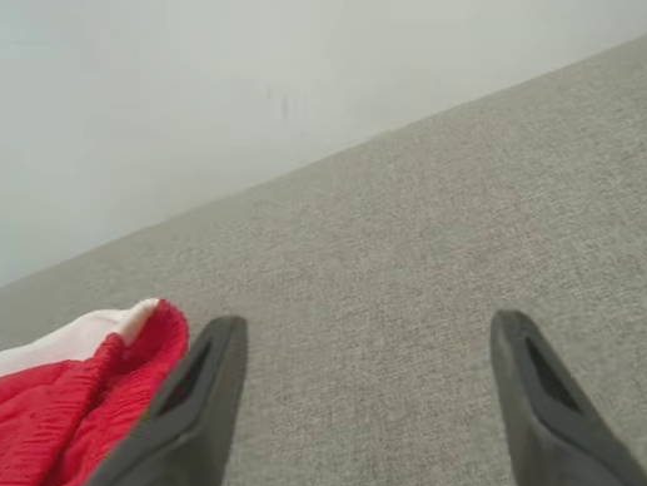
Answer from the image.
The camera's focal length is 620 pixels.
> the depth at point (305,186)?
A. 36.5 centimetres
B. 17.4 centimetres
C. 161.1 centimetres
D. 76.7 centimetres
A
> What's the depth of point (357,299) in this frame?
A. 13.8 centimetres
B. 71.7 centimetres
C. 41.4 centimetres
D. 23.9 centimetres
D
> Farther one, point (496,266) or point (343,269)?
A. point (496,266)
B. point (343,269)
B
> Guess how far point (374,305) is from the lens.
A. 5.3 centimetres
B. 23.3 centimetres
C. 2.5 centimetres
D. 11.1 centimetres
B
